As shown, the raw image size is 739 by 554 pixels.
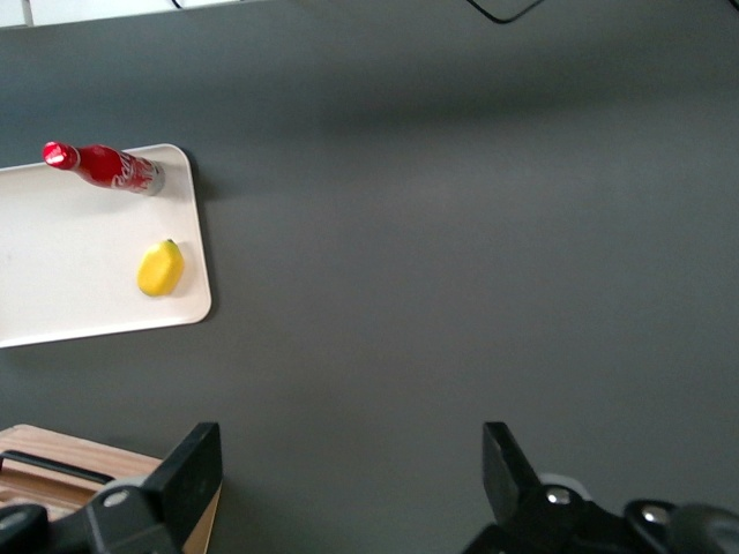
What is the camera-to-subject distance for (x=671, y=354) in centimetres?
65.2

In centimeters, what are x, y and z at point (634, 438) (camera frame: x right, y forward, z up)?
(39.0, 66.3, -24.2)

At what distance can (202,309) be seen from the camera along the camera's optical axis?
66.7cm

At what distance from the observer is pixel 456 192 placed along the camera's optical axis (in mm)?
645

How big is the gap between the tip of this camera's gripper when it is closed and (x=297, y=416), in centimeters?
55.6

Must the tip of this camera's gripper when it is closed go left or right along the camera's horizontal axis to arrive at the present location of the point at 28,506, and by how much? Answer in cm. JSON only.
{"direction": "left", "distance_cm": 7.8}

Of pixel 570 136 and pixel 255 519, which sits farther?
pixel 255 519

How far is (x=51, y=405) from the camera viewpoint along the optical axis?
689 mm

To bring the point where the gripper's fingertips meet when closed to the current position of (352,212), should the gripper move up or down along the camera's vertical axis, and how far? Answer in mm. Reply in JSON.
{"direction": "up", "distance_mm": 148}

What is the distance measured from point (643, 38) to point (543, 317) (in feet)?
1.38

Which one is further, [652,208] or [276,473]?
[276,473]

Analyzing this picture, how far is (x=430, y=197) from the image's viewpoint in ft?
2.12

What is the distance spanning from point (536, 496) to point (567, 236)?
0.61 meters

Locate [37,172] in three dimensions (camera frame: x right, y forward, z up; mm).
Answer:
(-508, 663, 158)

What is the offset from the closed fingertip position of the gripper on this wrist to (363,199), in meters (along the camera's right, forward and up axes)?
(-0.007, 0.495, 0.168)

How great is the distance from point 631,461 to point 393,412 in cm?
36.7

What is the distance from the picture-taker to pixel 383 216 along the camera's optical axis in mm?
651

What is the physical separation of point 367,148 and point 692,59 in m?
0.47

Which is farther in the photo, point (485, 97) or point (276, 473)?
point (276, 473)

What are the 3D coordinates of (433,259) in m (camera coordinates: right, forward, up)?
(0.086, 0.653, 0.027)

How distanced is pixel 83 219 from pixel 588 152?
2.469 feet

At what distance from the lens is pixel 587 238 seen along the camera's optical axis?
0.64 m

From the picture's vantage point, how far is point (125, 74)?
649mm

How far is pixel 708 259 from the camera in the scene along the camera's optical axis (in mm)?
641

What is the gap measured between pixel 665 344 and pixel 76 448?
0.89 meters
